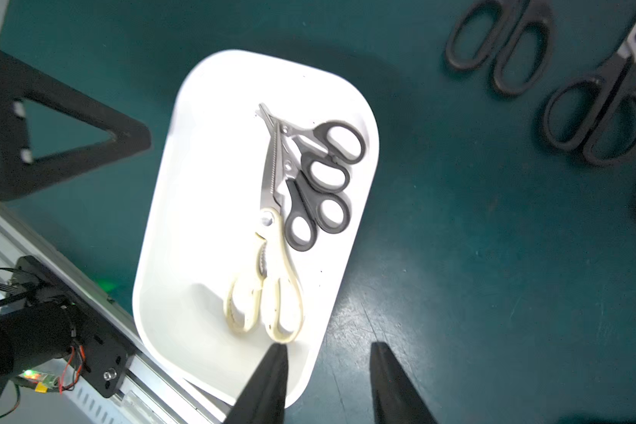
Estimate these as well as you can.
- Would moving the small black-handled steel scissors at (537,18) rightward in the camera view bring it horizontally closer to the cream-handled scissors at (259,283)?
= no
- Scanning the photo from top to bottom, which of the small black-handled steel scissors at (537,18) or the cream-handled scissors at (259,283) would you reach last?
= the cream-handled scissors
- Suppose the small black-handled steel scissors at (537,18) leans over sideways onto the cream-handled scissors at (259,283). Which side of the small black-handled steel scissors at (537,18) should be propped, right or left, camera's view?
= left
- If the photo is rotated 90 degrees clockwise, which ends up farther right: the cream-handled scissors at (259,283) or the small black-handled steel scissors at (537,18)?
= the small black-handled steel scissors
